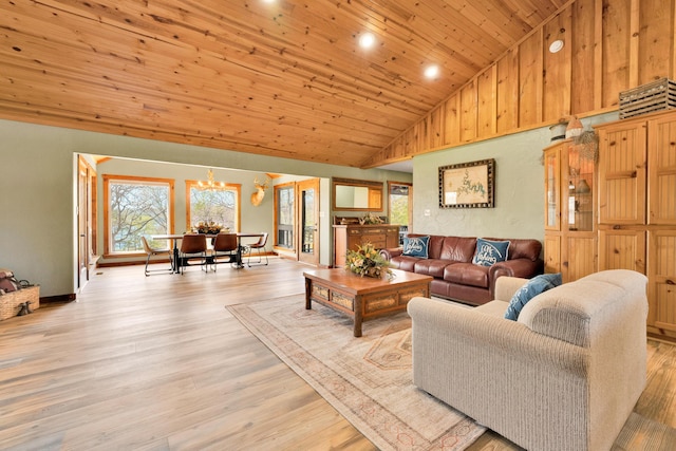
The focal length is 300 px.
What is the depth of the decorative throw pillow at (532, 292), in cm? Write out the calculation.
Edges: (504, 317), (559, 273)
Real span ≈ 39.5 cm
Apparent span = sqrt((559 - 504)^2 + (317 - 273)^2) = 70 px
Depth = focal length * real span / apparent span = 300 * 39.5 / 70 = 169.3 cm
